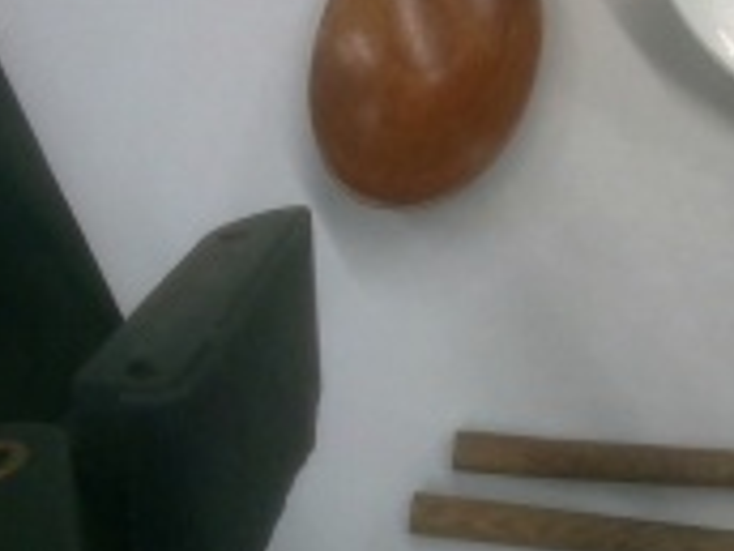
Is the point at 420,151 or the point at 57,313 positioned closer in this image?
the point at 420,151

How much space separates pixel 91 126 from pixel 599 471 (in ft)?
0.380

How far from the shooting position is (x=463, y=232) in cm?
17.4

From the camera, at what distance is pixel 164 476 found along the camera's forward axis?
0.071m

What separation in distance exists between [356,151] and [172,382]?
0.092 m

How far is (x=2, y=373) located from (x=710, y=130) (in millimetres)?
164

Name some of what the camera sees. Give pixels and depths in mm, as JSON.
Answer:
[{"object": "wooden spoon", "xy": [433, 40], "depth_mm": 162}]

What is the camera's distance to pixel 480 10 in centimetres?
16.3

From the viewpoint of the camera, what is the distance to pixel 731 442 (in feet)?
0.528

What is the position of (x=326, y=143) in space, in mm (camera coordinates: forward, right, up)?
(162, -6, 23)

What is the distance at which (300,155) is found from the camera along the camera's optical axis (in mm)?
181

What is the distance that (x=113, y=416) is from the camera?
0.070m

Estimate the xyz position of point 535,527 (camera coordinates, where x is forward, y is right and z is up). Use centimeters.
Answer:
(15.8, 2.9, -4.3)

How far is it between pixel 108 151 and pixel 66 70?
0.064 ft

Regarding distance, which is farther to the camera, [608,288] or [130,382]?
[608,288]

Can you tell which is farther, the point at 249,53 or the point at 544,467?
the point at 249,53

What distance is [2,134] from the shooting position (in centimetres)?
21.3

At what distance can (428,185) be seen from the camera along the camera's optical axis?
0.516 ft
